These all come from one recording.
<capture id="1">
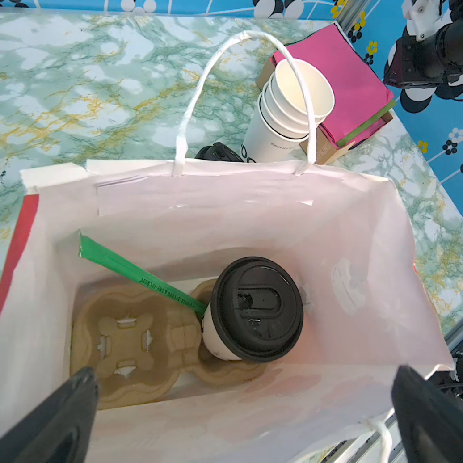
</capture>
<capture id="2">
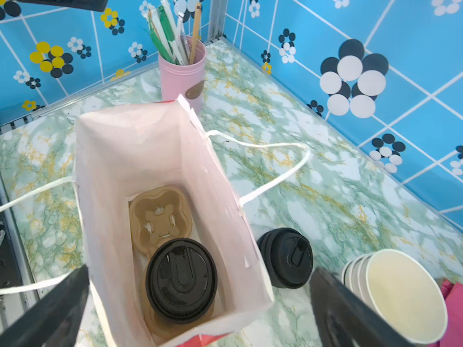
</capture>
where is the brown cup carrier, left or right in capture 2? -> left
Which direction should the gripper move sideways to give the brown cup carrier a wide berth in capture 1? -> right
